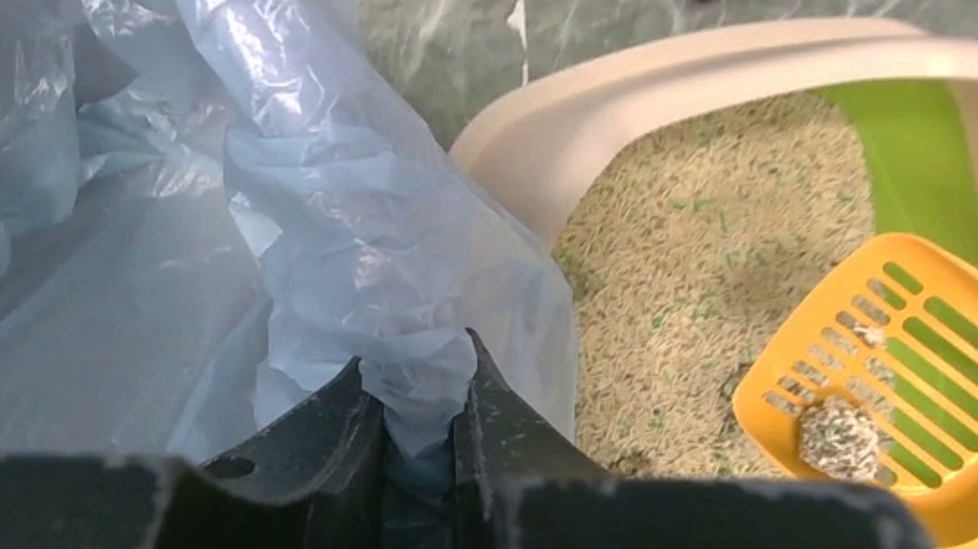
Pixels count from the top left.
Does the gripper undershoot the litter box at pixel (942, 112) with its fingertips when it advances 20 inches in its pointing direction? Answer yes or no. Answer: no
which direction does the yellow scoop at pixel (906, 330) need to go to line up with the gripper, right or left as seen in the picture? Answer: left
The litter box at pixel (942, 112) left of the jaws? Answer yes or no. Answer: no
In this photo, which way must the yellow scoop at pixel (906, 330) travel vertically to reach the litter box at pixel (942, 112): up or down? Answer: up
